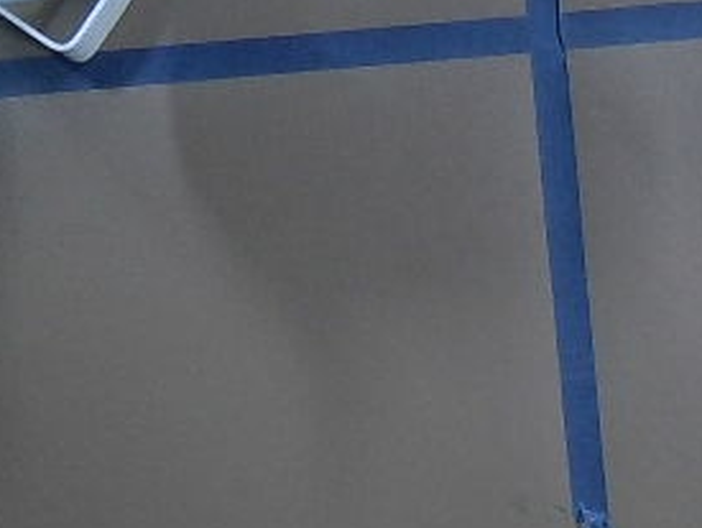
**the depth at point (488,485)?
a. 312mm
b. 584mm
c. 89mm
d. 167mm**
a.

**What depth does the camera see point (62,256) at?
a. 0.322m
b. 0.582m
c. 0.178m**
a.

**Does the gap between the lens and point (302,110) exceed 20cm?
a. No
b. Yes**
b.

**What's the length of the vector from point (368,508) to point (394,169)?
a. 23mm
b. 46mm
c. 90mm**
c.

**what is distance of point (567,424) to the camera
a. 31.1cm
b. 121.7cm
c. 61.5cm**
a.

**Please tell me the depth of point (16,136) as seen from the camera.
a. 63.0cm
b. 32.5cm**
b.

